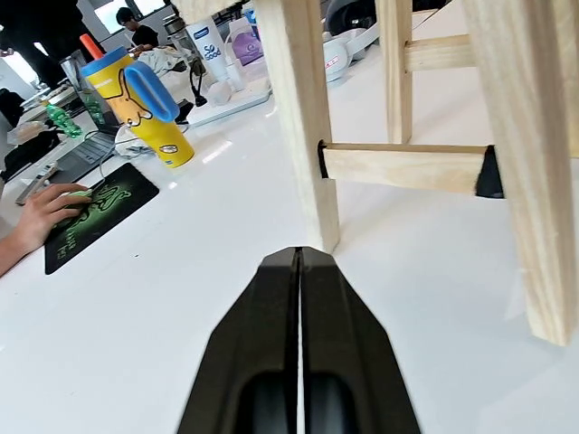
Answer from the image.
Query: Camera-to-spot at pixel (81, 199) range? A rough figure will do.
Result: 60 cm
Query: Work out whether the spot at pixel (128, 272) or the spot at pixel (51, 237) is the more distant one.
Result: The spot at pixel (51, 237)
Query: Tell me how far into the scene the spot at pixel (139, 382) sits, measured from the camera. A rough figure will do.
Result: 26 cm
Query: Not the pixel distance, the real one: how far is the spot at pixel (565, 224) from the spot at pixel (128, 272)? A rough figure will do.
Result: 45 cm
